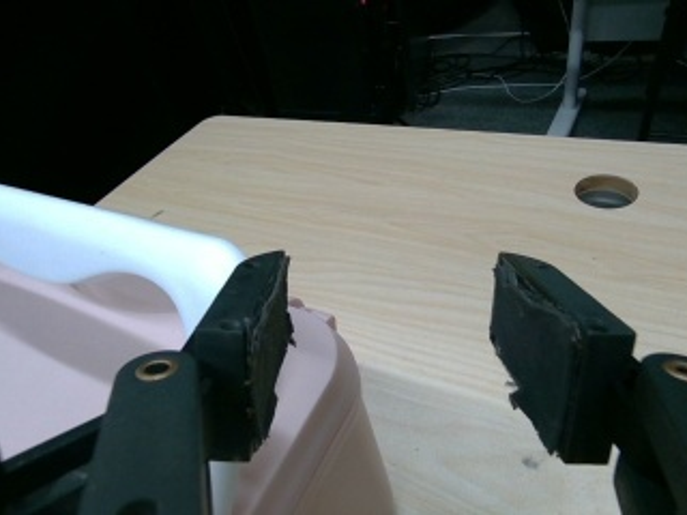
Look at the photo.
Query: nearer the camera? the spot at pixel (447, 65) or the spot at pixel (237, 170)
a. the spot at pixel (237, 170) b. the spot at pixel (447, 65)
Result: a
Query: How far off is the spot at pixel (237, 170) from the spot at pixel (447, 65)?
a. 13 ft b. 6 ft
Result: b
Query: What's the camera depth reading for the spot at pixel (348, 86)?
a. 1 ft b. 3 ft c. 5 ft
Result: c
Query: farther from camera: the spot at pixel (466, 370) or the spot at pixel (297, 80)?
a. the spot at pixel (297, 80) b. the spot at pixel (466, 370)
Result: a
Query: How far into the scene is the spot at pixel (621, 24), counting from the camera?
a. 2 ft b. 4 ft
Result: b
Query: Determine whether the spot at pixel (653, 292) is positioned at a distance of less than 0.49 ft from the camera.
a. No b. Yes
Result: a
